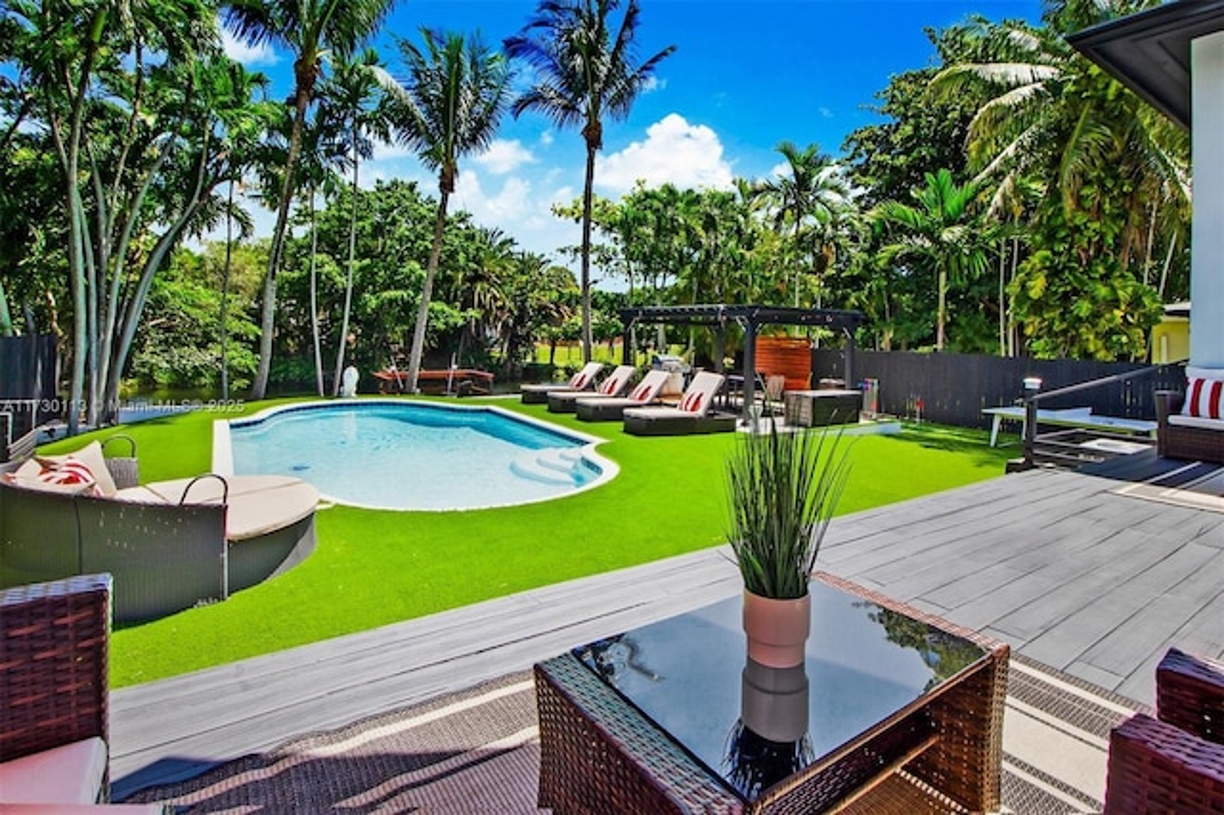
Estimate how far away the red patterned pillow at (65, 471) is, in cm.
362.9
